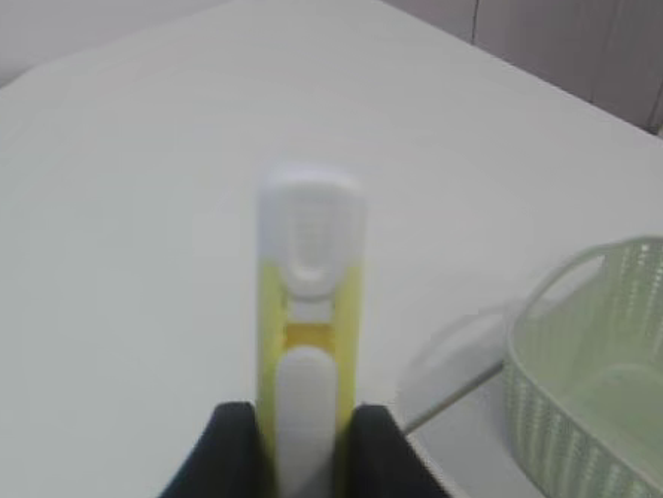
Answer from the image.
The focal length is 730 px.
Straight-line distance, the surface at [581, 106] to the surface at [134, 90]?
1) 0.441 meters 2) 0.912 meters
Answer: 1) 0.441 meters
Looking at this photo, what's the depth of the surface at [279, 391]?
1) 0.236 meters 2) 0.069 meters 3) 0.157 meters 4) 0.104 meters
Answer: 4) 0.104 meters
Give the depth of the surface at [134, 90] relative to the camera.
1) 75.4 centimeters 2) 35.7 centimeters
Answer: 1) 75.4 centimeters
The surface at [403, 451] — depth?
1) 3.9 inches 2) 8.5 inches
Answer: 1) 3.9 inches
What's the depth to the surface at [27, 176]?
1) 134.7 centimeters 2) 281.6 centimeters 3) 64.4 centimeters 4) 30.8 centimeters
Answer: 3) 64.4 centimeters
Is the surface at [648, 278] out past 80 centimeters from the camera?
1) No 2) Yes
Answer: 1) No
